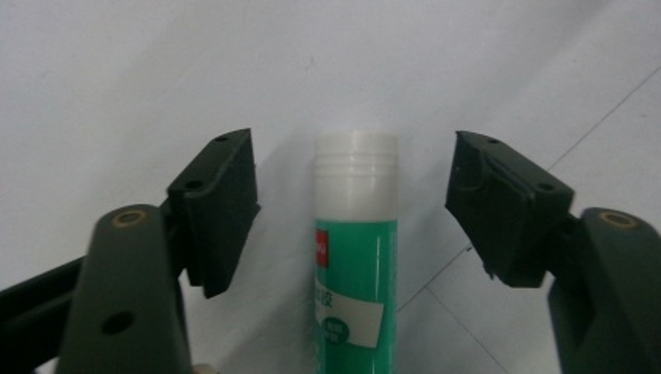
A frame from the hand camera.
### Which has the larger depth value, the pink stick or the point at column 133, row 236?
can't see any pink stick

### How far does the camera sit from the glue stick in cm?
9.1

